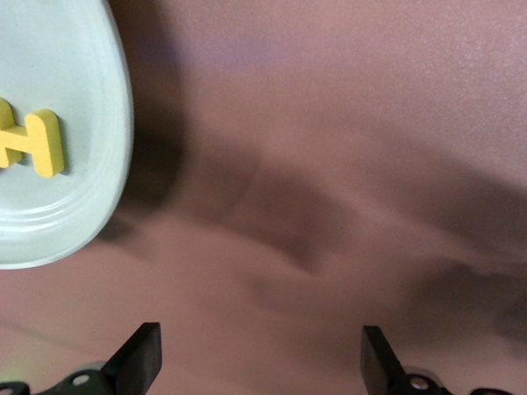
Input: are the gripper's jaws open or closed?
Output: open
Input: Is it a move to the right to line the TCP up with the mint green plate at (84, 224)?
Output: no
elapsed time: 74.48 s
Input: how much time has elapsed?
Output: 74.48 seconds have elapsed.
Input: how much further does the gripper need to advance to be level with the mint green plate at (84, 224)
[cm] Digits only.
Output: 1.1
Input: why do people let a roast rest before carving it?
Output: resting helps the meat hold on to its juices when it's cut.
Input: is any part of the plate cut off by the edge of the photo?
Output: yes, its left side
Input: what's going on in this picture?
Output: a pale plate with a yellow letter h on it sits at the left of a pinkish-brown surface, with two black gripper fingers at the bottom and soft shadows across the surface.
Input: Up or down relative to the camera picture to get the arm pointing at the yellow letter at (35, 145)?
Output: up
Input: Estimate how far the yellow letter at (35, 145) sits to the left or right of the gripper tips. [cm]
Output: left 10.2
